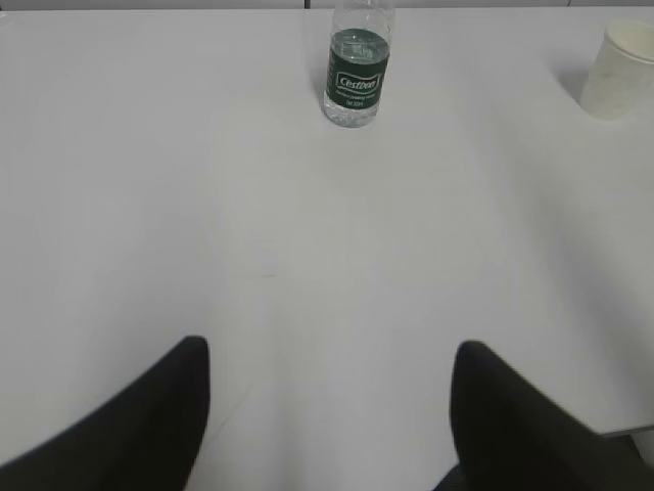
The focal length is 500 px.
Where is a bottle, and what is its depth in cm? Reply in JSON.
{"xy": [358, 77], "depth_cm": 46.9}
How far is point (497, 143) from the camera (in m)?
0.52
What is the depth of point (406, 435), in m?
0.32
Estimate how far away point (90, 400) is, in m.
0.33
